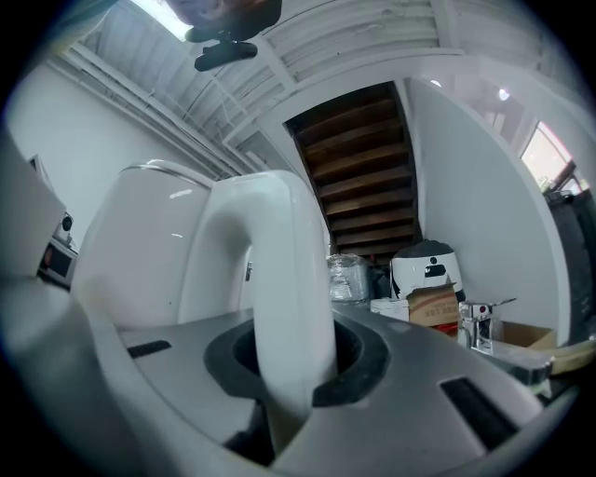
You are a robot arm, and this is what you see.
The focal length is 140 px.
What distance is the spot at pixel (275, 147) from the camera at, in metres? 1.674 metres
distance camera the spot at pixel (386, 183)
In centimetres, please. 151.5 centimetres
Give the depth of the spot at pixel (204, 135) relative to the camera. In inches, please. 63.3 inches
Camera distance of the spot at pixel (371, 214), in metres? 1.889 metres
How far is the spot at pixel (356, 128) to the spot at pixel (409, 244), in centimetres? 179.2 centimetres
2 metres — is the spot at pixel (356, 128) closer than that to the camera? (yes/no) Yes
